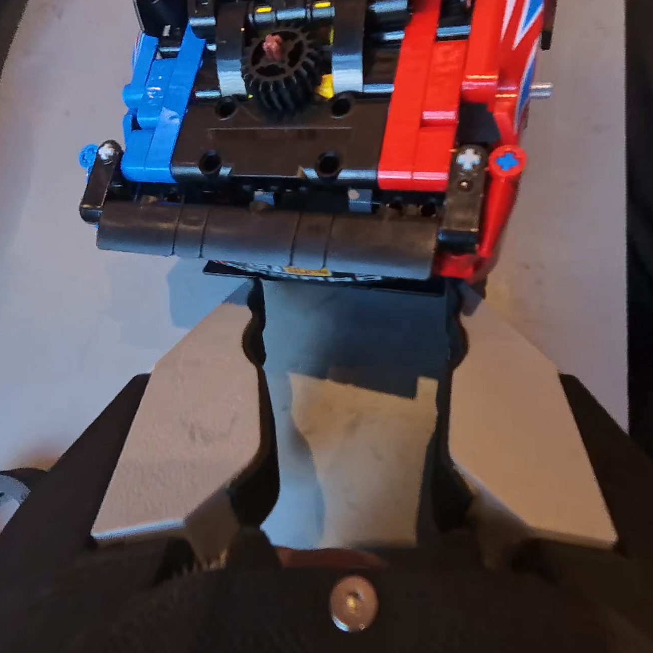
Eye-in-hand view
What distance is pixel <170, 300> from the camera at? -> ~16.9 centimeters
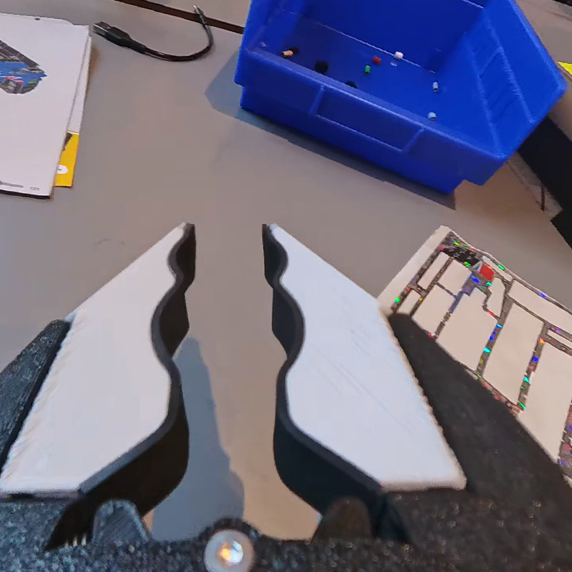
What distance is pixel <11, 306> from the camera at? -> ~18.0 centimeters
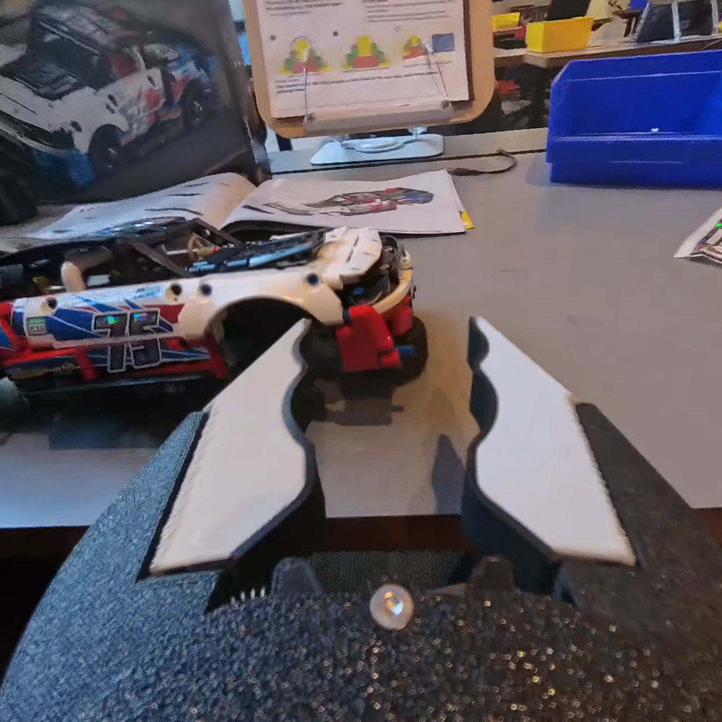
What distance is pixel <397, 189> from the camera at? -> ~49.5 centimeters
